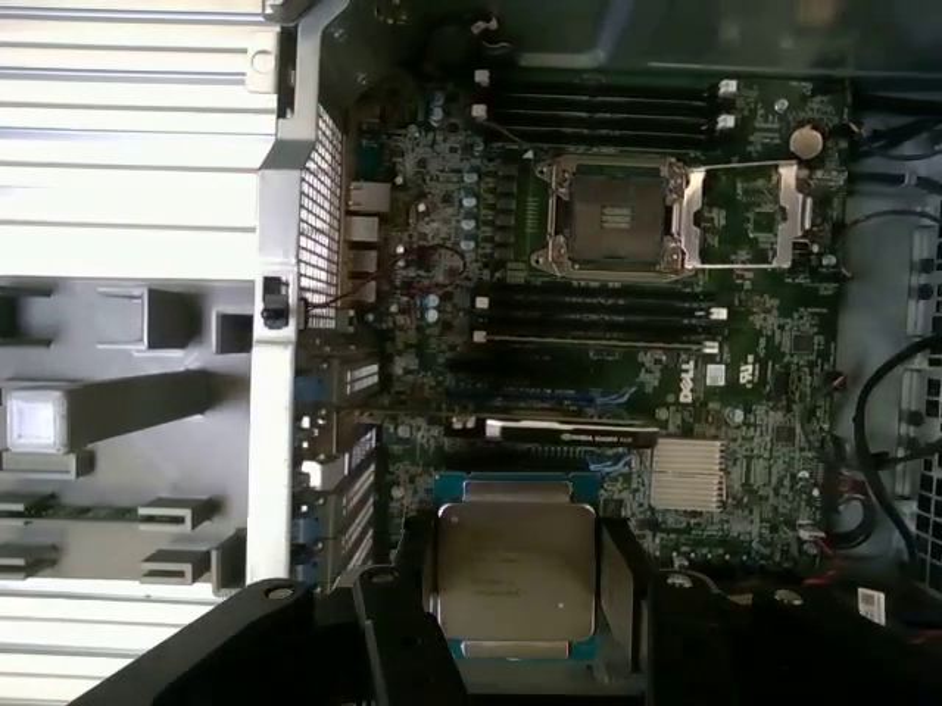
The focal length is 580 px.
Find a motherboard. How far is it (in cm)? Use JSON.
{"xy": [610, 290], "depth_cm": 36.3}
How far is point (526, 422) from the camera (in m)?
0.299
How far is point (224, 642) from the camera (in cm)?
8.5
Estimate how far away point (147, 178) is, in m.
0.391
